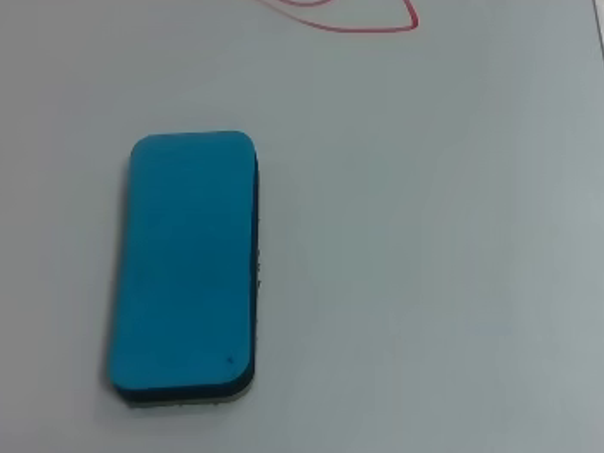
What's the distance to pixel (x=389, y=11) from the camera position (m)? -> 0.562 meters
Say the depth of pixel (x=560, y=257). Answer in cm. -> 46.0 centimeters
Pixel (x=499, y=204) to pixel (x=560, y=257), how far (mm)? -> 39 millimeters
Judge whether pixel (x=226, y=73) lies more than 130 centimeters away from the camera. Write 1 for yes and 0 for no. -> 0
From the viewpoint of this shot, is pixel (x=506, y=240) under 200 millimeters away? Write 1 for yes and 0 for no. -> 0
